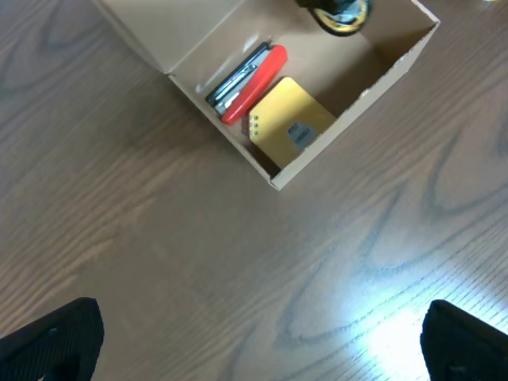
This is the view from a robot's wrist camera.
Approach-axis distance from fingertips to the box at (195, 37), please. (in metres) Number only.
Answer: 0.265
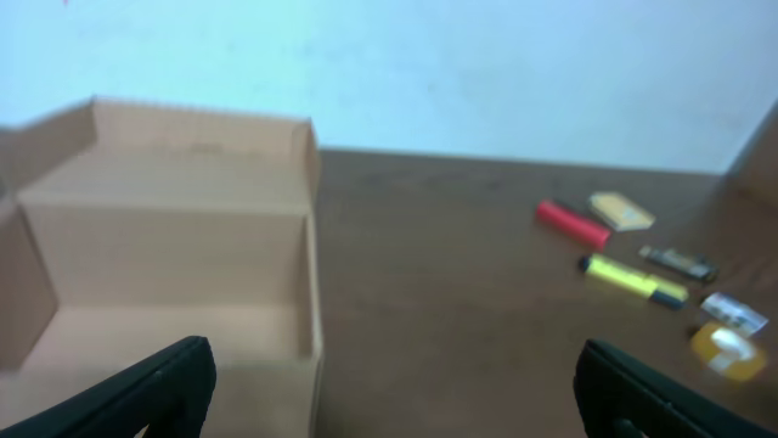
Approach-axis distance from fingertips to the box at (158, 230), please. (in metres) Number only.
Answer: 0.183
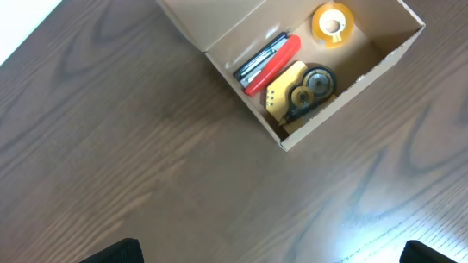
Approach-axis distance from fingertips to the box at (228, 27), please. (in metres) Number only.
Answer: 0.268
